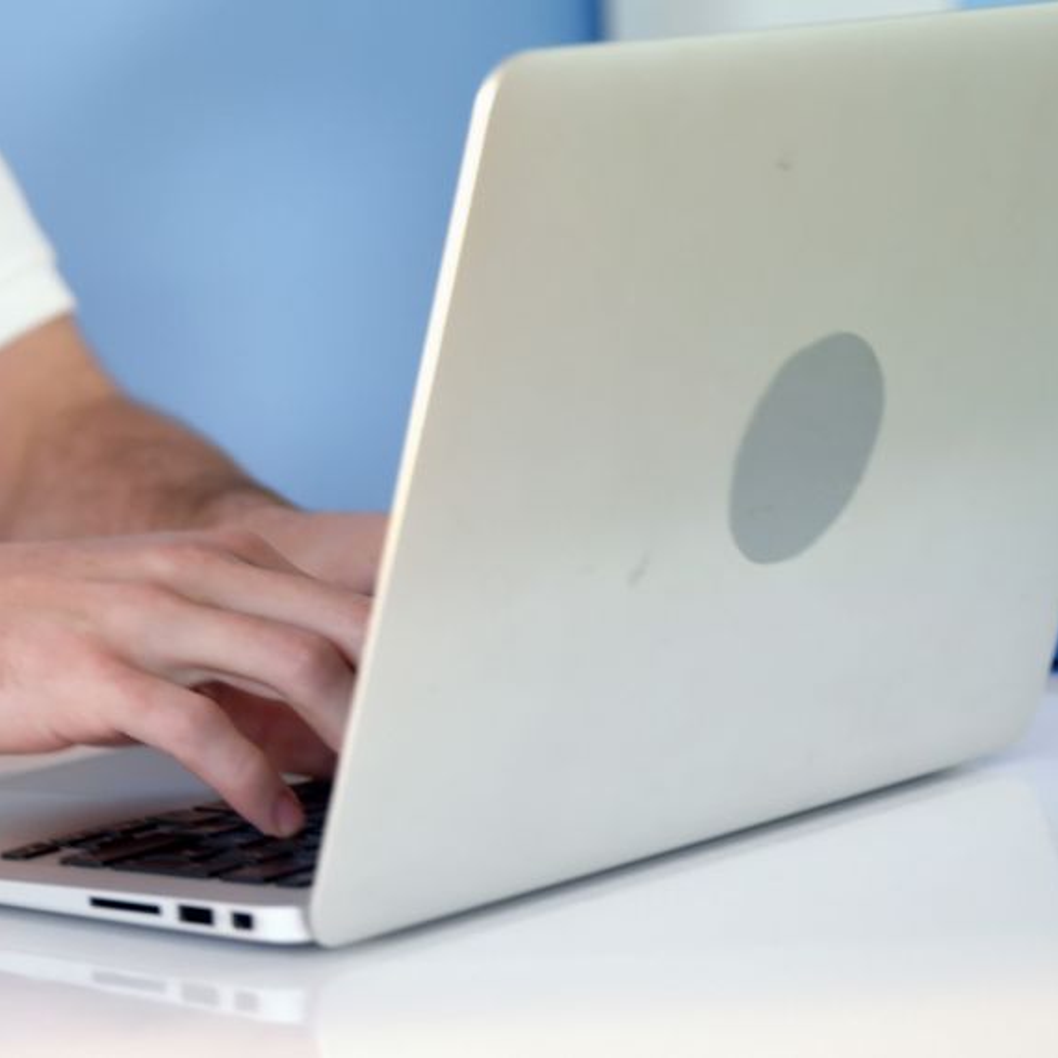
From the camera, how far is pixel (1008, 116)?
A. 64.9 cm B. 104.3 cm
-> B. 104.3 cm
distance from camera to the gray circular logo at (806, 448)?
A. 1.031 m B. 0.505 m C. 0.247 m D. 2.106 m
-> A. 1.031 m
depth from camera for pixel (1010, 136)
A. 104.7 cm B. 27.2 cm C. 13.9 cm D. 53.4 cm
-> A. 104.7 cm
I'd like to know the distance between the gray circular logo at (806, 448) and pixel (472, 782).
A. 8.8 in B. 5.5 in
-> B. 5.5 in
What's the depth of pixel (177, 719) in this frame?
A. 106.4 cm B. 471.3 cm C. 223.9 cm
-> A. 106.4 cm
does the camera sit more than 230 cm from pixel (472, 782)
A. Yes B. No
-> B. No
